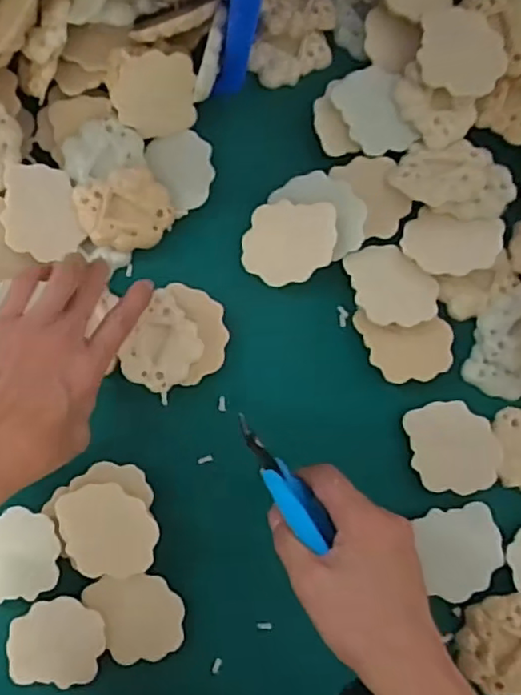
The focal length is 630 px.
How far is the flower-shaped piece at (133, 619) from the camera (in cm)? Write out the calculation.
Opposite edges: (82, 602), (184, 603)
Real span ≈ 6.7 cm
Span in the image = √((184 − 82)² + (603 − 602)²) = 102 px
Distance from the camera = focal length × real span ÷ span in the image = 630 × 6.7 ÷ 102 = 41.4 cm
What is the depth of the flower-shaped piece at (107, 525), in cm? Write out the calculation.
Opposite edges: (58, 531), (159, 531)
Real span ≈ 6.5 cm
Span in the image = 159 − 58 = 101 px
Distance from the camera = focal length × real span ÷ span in the image = 630 × 6.5 ÷ 101 = 40.5 cm
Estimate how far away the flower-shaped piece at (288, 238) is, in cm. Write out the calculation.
Opposite edges: (241, 242), (336, 242)
Real span ≈ 6.6 cm
Span in the image = 336 − 241 = 95 px
Distance from the camera = focal length × real span ÷ span in the image = 630 × 6.6 ÷ 95 = 43.8 cm
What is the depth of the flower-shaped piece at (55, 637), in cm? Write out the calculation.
Opposite edges: (6, 642), (106, 642)
Real span ≈ 6.5 cm
Span in the image = 106 − 6 = 100 px
Distance from the camera = focal length × real span ÷ span in the image = 630 × 6.5 ÷ 100 = 41.0 cm
